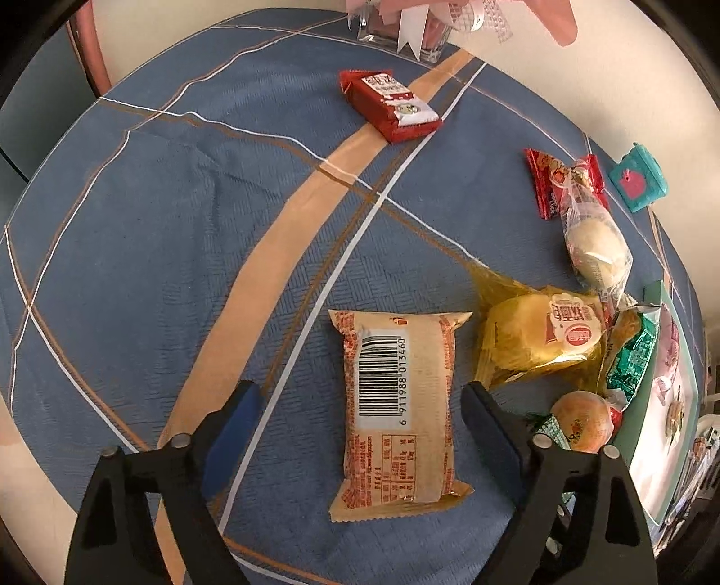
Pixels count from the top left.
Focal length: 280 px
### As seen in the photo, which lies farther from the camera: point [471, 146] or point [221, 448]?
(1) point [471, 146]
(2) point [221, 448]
(1) point [471, 146]

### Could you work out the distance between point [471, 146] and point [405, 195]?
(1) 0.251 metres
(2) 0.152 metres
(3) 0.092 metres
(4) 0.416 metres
(3) 0.092 metres

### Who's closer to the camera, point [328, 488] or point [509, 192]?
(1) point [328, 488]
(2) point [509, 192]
(1) point [328, 488]

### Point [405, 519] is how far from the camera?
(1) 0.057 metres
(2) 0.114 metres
(2) 0.114 metres

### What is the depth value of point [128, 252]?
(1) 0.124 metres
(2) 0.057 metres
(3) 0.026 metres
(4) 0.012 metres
(1) 0.124 metres

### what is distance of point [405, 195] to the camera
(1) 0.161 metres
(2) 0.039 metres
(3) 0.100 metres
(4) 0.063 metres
(1) 0.161 metres

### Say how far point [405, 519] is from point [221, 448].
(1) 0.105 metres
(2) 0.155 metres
(1) 0.105 metres

